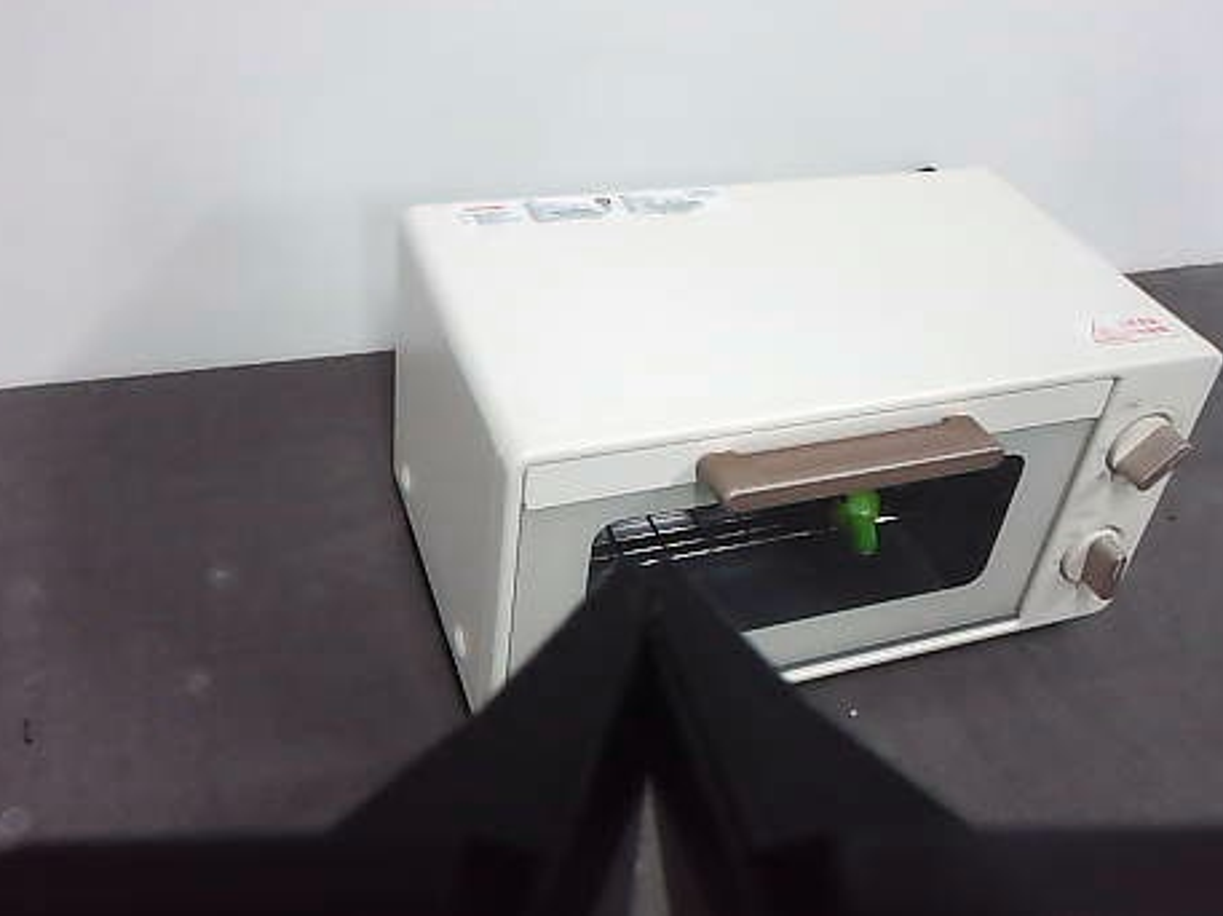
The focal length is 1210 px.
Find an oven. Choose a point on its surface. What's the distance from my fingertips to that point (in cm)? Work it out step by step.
Where the fingertips would meet: at (653, 647), depth ≈ 12.3 cm
Oven: at (798, 411), depth ≈ 50.9 cm
Forward = object depth − fingertip depth = 50.9 − 12.3 = 38.6 cm
Right of the fingertips ≈ 6.4 cm
Down from the fingertips ≈ -0.6 cm
Distance = √(forward² + right² + down²) = √(38.6² + 6.4² + (-0.6)²) = 39.1 cm
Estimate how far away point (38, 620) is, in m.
0.63
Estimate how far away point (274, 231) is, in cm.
79.4
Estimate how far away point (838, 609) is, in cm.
61.8
